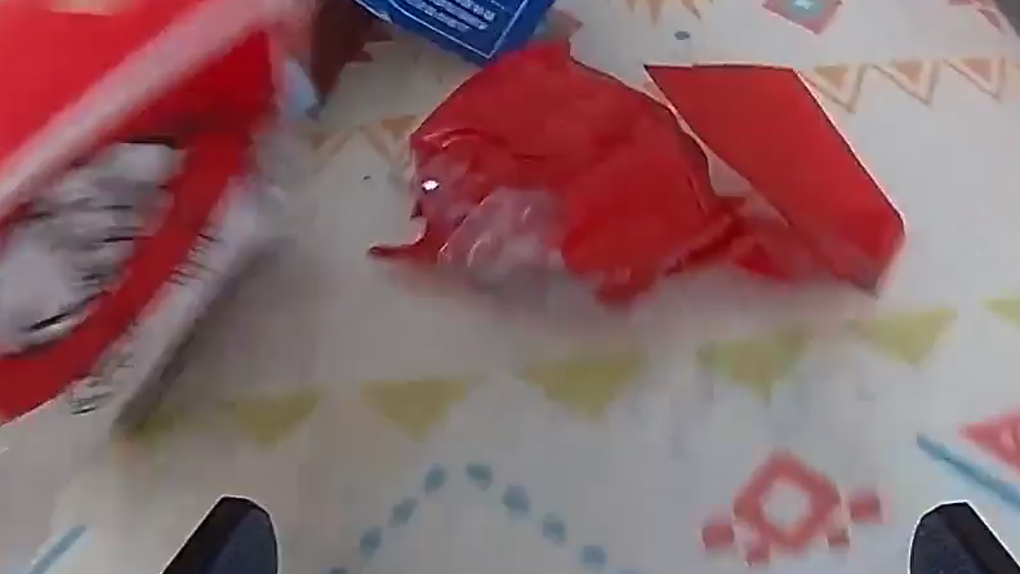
[request] Suppose you trimmed away the left half of the picture. Would most of the flat red box at (789, 165) remain?
[reply] yes
[request] If this photo were rotated 360 degrees, which side would the flat red box at (789, 165) be on, left or right?
[reply] right
